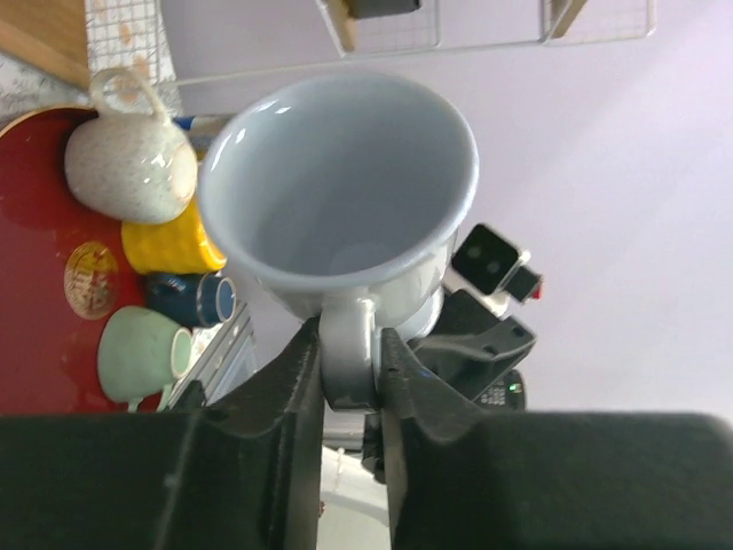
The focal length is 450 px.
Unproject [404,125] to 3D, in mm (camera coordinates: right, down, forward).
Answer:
(17, -54, 159)

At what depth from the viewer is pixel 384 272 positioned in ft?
0.392

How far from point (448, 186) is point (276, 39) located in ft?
1.717

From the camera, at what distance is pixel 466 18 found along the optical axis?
541 mm

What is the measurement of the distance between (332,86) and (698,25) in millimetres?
585

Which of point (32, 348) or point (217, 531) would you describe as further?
point (32, 348)

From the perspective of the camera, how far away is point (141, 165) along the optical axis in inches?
14.24

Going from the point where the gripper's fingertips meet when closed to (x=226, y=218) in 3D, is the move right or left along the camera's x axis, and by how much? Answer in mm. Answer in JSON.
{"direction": "left", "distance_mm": 38}

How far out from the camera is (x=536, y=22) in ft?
1.749

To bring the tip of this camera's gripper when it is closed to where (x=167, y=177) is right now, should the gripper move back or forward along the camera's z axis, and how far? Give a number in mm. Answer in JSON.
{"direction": "forward", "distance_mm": 226}

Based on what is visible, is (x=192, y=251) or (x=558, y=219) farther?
(x=558, y=219)

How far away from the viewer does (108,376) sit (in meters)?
0.413

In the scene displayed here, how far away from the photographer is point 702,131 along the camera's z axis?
1.832 feet

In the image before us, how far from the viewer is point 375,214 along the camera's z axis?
183 mm

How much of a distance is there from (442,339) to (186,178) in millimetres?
294

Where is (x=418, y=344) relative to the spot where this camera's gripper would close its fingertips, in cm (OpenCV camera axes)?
(2.7, 1.0, 4.3)

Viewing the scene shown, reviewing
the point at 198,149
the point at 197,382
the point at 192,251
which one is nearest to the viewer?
the point at 192,251

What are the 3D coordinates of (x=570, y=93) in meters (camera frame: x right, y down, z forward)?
(0.269, -0.234, 0.561)

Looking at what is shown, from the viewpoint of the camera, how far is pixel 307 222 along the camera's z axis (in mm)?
179

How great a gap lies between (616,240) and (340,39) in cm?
49.5

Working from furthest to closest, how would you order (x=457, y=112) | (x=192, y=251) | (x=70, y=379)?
1. (x=192, y=251)
2. (x=70, y=379)
3. (x=457, y=112)

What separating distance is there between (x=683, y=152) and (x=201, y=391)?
27.67 inches

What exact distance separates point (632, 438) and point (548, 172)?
63.9 cm

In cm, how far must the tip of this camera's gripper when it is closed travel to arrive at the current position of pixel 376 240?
5.2

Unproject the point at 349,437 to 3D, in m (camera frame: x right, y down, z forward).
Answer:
(-0.014, 0.287, 0.817)

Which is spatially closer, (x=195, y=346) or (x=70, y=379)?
(x=70, y=379)

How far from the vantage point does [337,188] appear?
17.8cm
